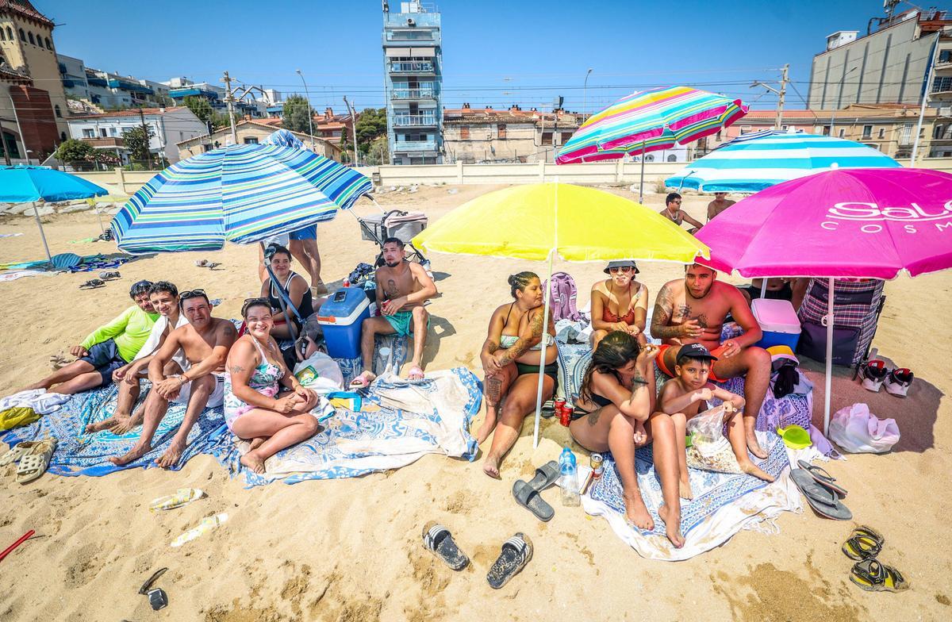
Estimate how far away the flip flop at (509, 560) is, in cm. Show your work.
Endpoints: (528, 538), (489, 585)
Real span ≈ 35.4 cm
Span in pixels = √((528 - 489)² + (585 - 538)²) = 61 px
Focal length ≈ 430 px
Distance from the camera = focal length · real span / span in pixels = 430 · 35.4 / 61 = 249.5 cm
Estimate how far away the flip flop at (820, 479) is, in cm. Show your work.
Endpoints: (801, 459), (845, 496)
Real span ≈ 39.4 cm
Span in pixels = √((845 - 801)² + (496 - 459)²) = 57 px
Distance from the camera = focal length · real span / span in pixels = 430 · 39.4 / 57 = 297.2 cm
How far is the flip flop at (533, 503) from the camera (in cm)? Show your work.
Endpoints: (513, 485), (553, 516)
Real span ≈ 33.7 cm
Span in pixels = √((553 - 513)² + (516 - 485)²) = 51 px
Distance from the camera = focal length · real span / span in pixels = 430 · 33.7 / 51 = 284.1 cm
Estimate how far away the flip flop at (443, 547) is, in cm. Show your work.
Endpoints: (424, 527), (468, 565)
Real span ≈ 34.9 cm
Span in pixels = √((468 - 424)² + (565 - 527)²) = 58 px
Distance from the camera = focal length · real span / span in pixels = 430 · 34.9 / 58 = 258.7 cm
